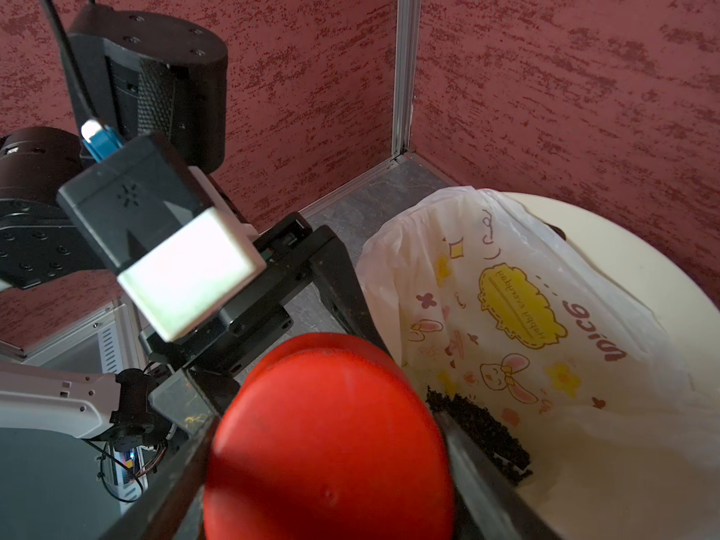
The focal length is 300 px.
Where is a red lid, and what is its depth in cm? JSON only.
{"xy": [330, 444], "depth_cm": 7.6}
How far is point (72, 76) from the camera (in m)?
0.121
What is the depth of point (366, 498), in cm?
7.5
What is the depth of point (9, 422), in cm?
31.2
